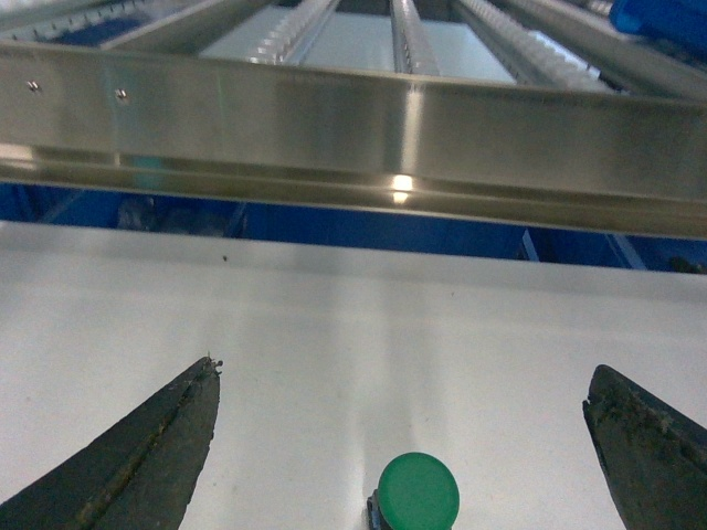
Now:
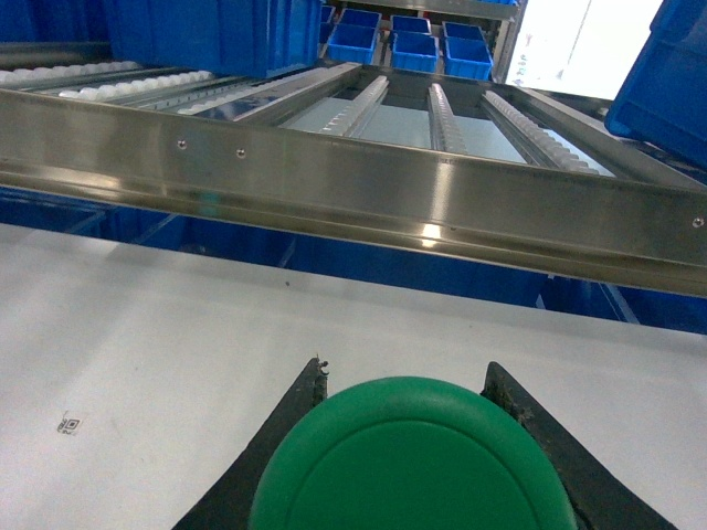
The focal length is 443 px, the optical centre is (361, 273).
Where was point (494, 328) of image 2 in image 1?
[480, 293]
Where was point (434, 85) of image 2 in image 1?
out of view
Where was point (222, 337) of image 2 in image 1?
[139, 340]
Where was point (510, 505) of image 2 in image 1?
on the gripper
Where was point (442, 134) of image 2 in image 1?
[407, 48]
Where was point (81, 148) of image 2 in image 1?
out of view
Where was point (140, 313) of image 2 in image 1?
[31, 317]
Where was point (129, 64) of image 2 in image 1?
out of view
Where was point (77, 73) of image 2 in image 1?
out of view
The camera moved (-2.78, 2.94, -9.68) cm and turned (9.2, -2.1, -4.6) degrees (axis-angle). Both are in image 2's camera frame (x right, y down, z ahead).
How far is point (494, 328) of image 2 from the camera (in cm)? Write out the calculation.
Same point in image 1: (480, 293)
Lens distortion: small
With the camera's turn undone = (480, 293) rotated by (-9.2, 2.1, 4.6) degrees = (496, 377)
Disparity in y = 377 - 328 = 49 px
Pixels from centre = 377 - 273 = 104 px
Depth = (focal length × move down - pixels from centre × move ahead) / disparity = (443 × 2.94 - 104 × (-9.68)) / 49 = (1302.42 - (-1006.72)) / 49 = 2309.14 / 49 = 47.1 cm
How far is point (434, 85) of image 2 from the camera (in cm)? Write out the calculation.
Same point in image 1: out of view, so can't triangulate
Estimated depth ≈ 120.6 cm
